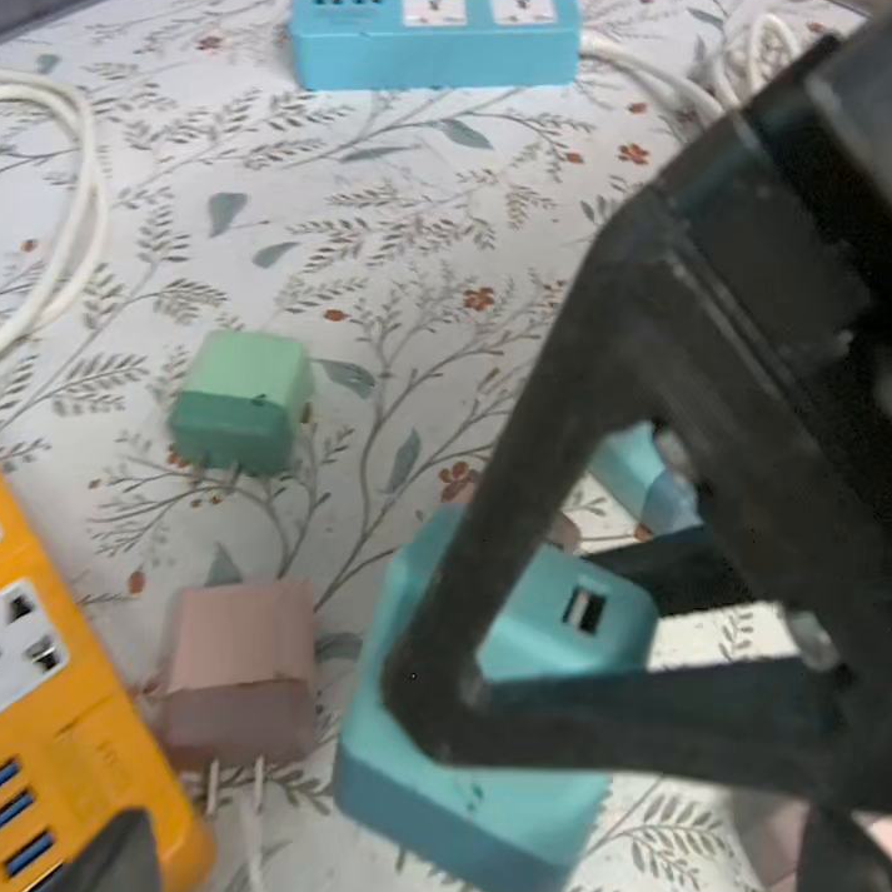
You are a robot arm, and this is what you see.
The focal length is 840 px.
Can I get the width of the pastel teal cube plug @ [243, 395]?
1. 4cm
2. 7cm
1.

i need the depth for the pastel teal cube plug @ [243, 395]
1. 31cm
2. 47cm
3. 20cm
1.

